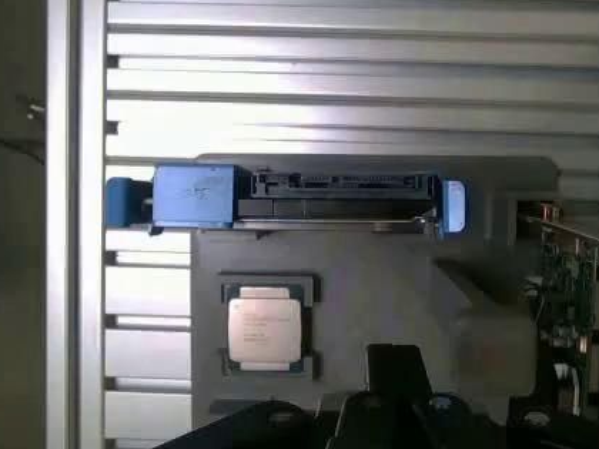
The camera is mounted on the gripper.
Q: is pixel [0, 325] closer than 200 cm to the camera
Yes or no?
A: yes
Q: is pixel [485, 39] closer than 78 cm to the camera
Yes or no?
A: yes
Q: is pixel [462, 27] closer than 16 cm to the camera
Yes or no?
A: no
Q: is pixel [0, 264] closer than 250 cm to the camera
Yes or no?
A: yes
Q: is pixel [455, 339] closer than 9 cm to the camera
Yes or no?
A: no
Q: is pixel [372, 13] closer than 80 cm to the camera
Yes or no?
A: yes
